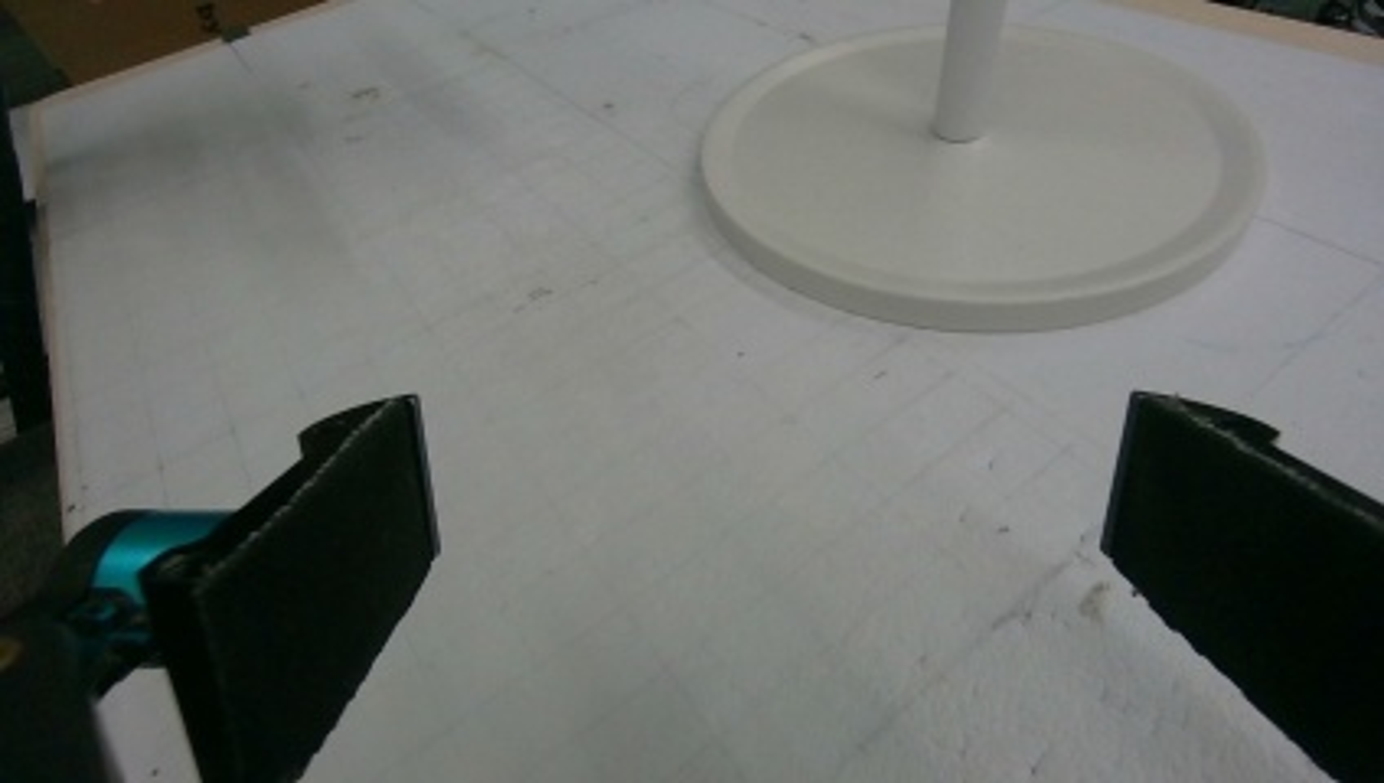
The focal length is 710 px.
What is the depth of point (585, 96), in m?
0.369
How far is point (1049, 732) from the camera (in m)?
0.143
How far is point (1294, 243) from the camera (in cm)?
22.9
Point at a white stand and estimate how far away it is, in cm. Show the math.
Location: (1036, 216)
Edge pixels: (703, 164), (1261, 164)
Size in the image = 1261 − 703 = 558 px
True size ≈ 19.6 cm
Depth = focal length × true size / size in the image = 710 × 19.6 / 558 = 24.9 cm
